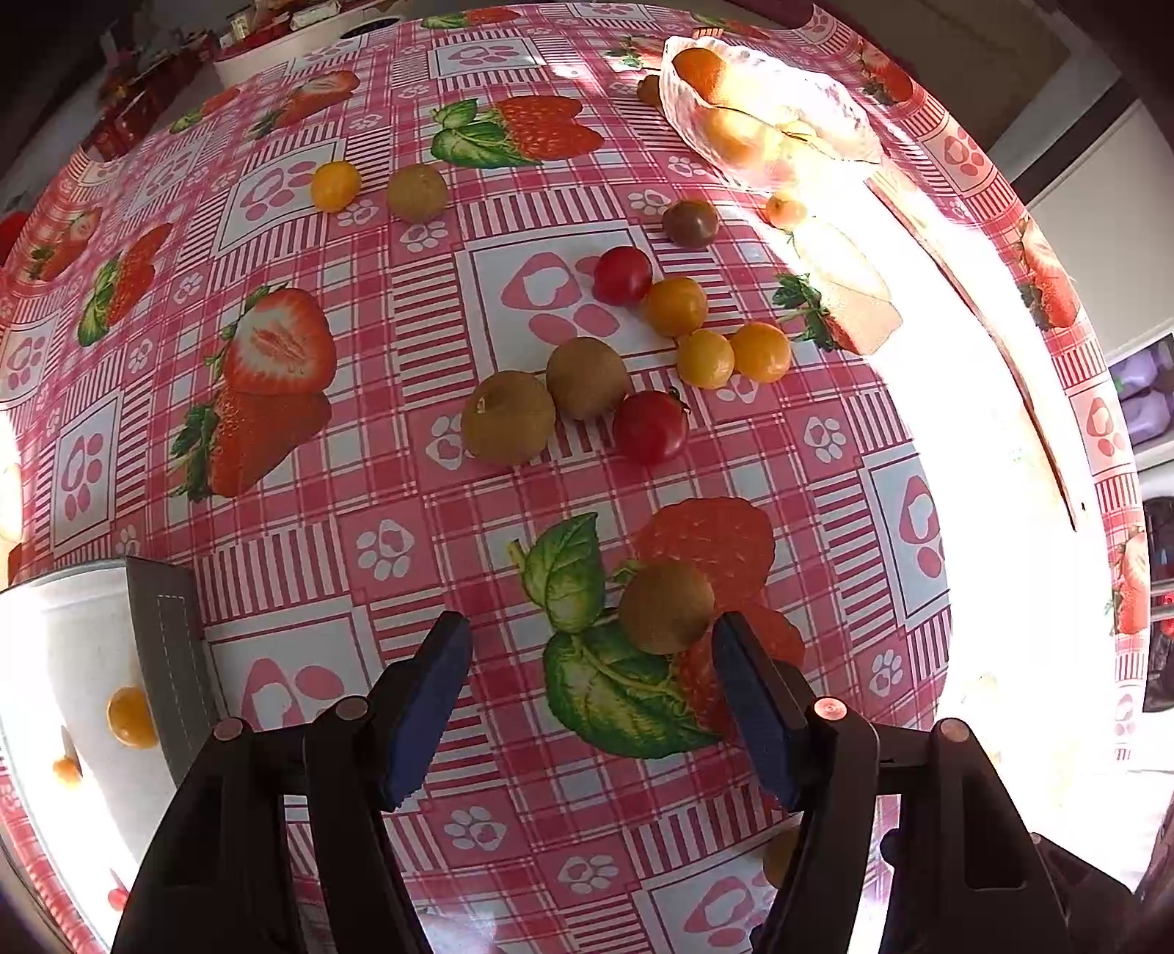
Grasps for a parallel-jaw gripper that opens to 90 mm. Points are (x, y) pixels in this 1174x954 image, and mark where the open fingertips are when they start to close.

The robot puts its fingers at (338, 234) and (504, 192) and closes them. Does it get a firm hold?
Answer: Yes

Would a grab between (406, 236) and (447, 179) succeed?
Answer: Yes

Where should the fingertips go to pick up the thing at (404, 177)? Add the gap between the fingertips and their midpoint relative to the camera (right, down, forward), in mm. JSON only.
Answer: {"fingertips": [[365, 223], [473, 190]], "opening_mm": 47, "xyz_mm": [-70, -120, 146]}

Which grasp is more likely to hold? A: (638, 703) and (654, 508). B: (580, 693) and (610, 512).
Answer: A

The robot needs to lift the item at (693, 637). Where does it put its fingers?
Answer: [[652, 688], [674, 526]]

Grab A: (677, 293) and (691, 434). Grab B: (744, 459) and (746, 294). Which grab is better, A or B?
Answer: B

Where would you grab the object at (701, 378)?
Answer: [[708, 429], [745, 310]]

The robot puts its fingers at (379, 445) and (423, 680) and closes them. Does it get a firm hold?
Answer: No

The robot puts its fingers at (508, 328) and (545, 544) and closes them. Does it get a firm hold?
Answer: Yes

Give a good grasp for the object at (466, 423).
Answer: [[428, 444], [590, 417]]

